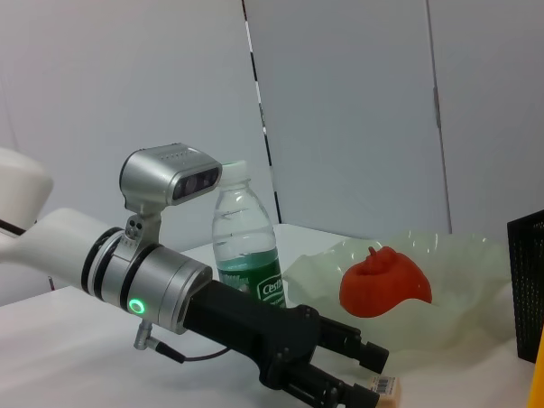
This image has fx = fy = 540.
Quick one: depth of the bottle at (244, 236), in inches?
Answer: 19.5
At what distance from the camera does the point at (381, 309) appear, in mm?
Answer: 494
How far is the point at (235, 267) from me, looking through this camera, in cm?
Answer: 49.8
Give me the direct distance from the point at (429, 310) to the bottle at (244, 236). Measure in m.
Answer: 0.172
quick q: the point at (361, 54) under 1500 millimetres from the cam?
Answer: yes
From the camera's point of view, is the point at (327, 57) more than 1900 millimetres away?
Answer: no
